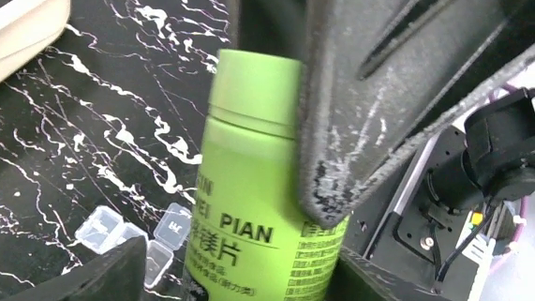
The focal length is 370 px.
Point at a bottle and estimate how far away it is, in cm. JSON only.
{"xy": [260, 263], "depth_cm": 10.0}
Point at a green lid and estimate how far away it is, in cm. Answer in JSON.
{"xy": [255, 94], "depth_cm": 8.8}
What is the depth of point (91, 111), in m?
0.40
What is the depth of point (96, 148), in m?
0.39
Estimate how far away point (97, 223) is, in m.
0.34
